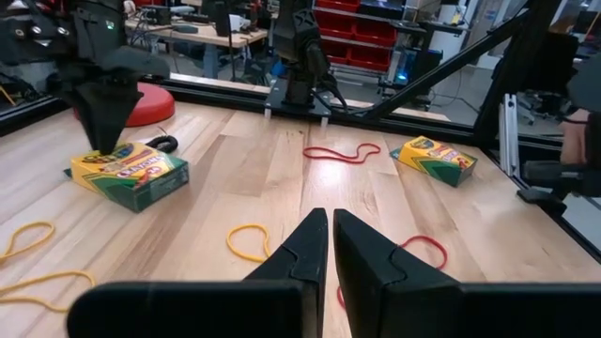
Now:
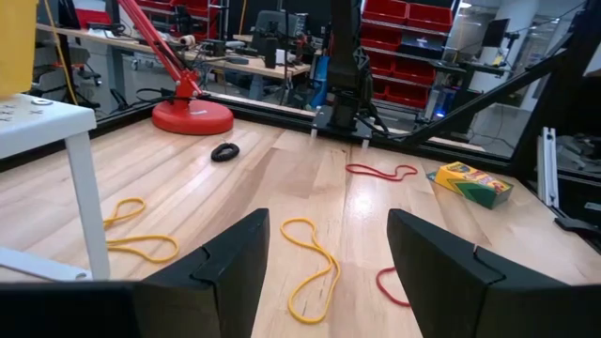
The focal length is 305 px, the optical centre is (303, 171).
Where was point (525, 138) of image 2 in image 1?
[487, 107]
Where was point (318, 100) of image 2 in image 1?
[278, 69]
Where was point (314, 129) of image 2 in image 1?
[267, 108]
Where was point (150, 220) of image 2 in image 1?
[60, 250]
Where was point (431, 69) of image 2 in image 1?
[392, 30]
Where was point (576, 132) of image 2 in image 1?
[526, 88]
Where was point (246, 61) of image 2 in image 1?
[195, 29]
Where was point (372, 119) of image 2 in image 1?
[330, 94]
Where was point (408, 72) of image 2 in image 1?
[369, 34]
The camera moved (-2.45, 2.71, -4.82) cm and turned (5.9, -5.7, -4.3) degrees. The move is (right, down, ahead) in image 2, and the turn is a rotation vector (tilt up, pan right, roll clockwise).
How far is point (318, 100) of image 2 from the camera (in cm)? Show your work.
Match in image 1: (278, 69)
Lens distortion: small
Without the rotation = (278, 69) rotated by (-5.9, 5.7, 4.3) degrees = (315, 103)
Shift in x = 315 - 318 = -3 px, too small to triangulate
Depth ~ 241.3 cm
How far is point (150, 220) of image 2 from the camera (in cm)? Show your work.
Match in image 1: (60, 250)
Lens distortion: small
Without the rotation = (60, 250) rotated by (-5.9, 5.7, 4.3) degrees = (94, 261)
Shift in x = 94 - 150 = -56 px
Pixels from centre = 94 - 303 = -209 px
Depth = (focal length * move right - pixels from centre * move ahead) / shift = (305 * (-2.45) - (-209) * (-4.82)) / (-56) = (-747.25 - 1007.38) / (-56) = -1754.63 / (-56) = 31.3 cm
